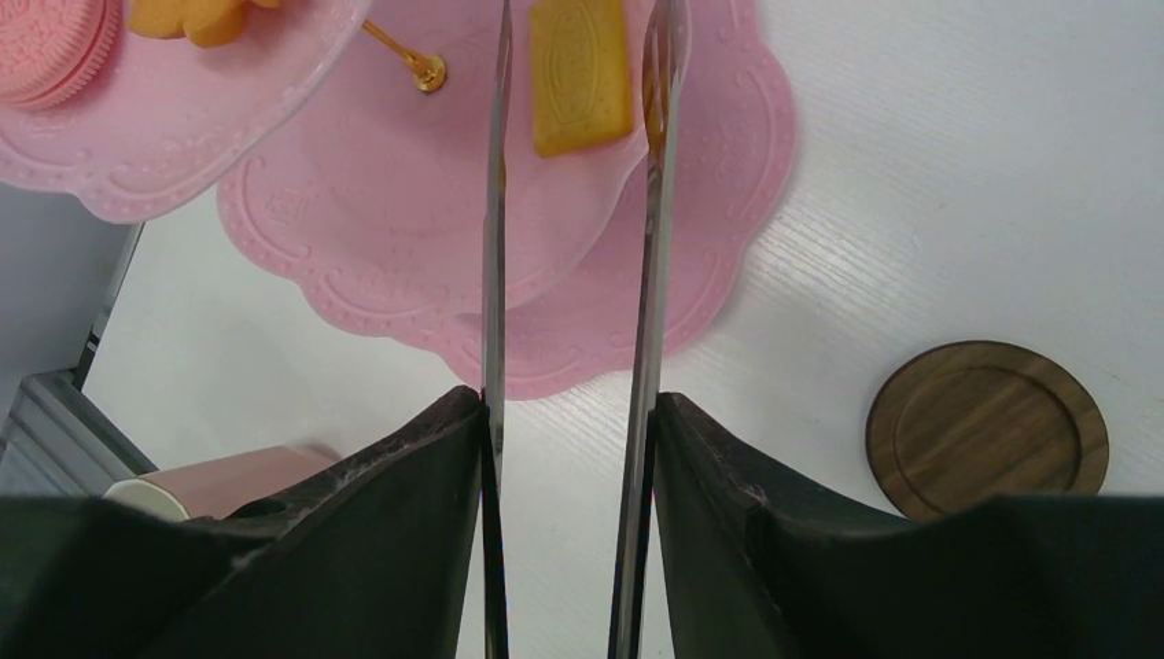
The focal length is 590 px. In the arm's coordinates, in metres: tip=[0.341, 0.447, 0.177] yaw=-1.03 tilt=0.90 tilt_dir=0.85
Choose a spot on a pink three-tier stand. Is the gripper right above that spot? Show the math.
Pink three-tier stand: at (413, 234)
Where the gripper would land: (684, 353)
Error right in the picture ≈ -0.082 m
Error up in the picture ≈ 0.050 m
Picture right, in the arm's axes = (cos(yaw), sin(yaw)) = (cos(-1.03), sin(-1.03)) = (0.515, -0.857)
Picture up, in the arm's axes = (-sin(yaw), cos(yaw)) = (0.857, 0.515)
Move = error right × picture right + error up × picture up = -0.082 × (0.515, -0.857) + 0.050 × (0.857, 0.515) = (0.001, 0.096) m
Goal = tip + move = (0.341, 0.447) + (0.001, 0.096) = (0.342, 0.543) m
Length of the move = √(0.001² + 0.096²) = 0.096 m
Lined up (within 0.02 m)? 0.096 ≥ 0.02, so no
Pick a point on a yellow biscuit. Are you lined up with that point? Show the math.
Yellow biscuit: at (579, 72)
Where the gripper would land: (684, 353)
Error right in the picture ≈ -0.014 m
Error up in the picture ≈ 0.101 m
Picture right, in the arm's axes = (cos(yaw), sin(yaw)) = (cos(-1.03), sin(-1.03)) = (0.515, -0.857)
Picture up, in the arm's axes = (-sin(yaw), cos(yaw)) = (0.857, 0.515)
Move = error right × picture right + error up × picture up = -0.014 × (0.515, -0.857) + 0.101 × (0.857, 0.515) = (0.079, 0.064) m
Goal = tip + move = (0.341, 0.447) + (0.079, 0.064) = (0.420, 0.511) m
Length of the move = √(0.079² + 0.064²) = 0.102 m
Lined up (within 0.02 m)? 0.102 ≥ 0.02, so no
